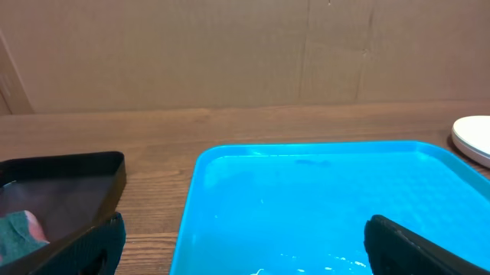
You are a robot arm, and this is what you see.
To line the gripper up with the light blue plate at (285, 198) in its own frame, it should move 53 mm right and 148 mm down.
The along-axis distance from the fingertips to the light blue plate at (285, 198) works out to 193 mm.
